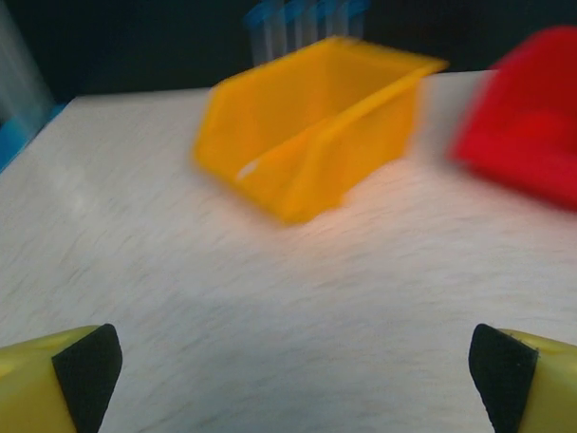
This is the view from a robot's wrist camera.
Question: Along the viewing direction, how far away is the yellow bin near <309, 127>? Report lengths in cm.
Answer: 38.4 centimeters.

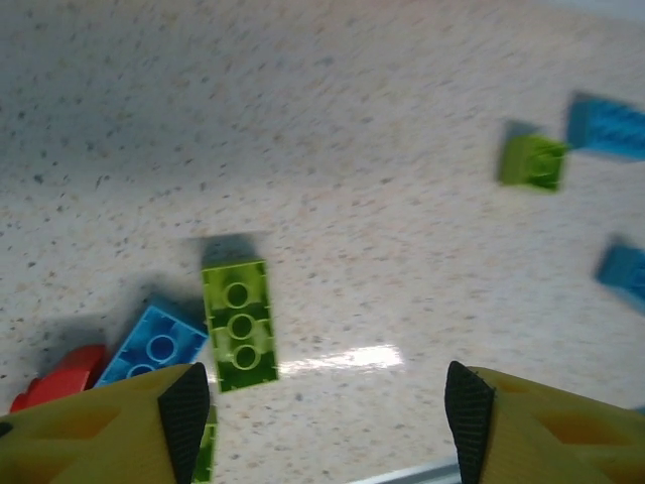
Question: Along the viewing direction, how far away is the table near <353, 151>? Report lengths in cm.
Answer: 22.6 centimeters.

